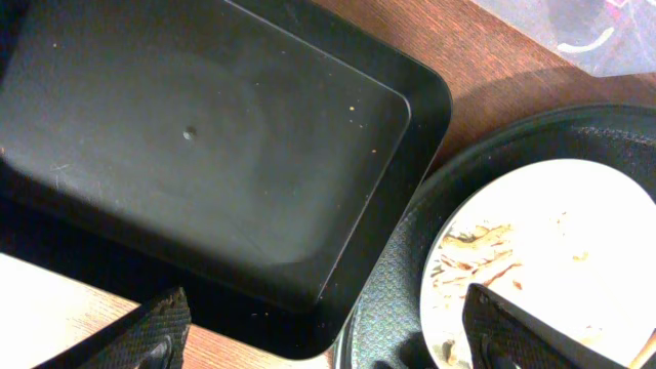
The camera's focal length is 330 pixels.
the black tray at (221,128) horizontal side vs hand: Left
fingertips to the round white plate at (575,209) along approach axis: 138 mm
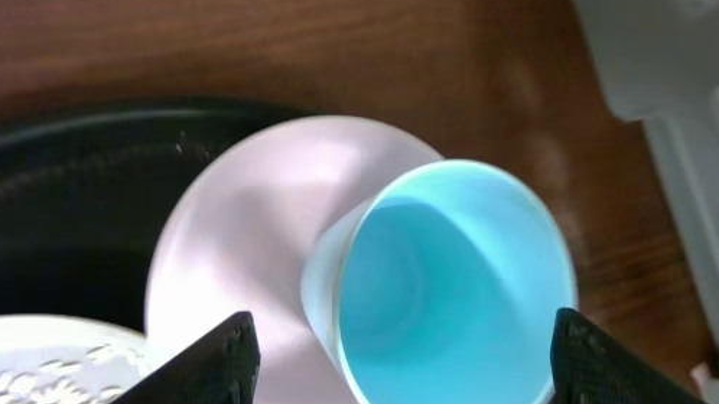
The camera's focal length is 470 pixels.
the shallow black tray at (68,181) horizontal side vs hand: Left
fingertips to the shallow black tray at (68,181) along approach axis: 91 mm
